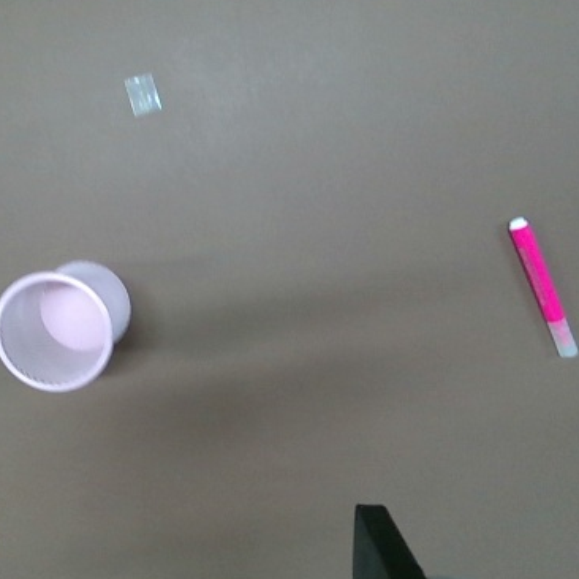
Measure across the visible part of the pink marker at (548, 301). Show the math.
Real size: about 13.8 cm
Edge pixels: (515, 217), (571, 357)
Size in pixels = sqrt((571 - 515)^2 + (357 - 217)^2) = 151 px
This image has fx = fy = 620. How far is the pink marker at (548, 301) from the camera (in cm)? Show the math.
Depth = focal length * real size / size in pixels = 620 * 13.8 / 151 = 56.7 cm
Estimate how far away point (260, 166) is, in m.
0.52
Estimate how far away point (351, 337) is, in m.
0.55
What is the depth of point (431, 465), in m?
0.56
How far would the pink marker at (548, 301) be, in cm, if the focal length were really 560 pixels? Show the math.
Depth = focal length * real size / size in pixels = 560 * 13.8 / 151 = 51.2 cm
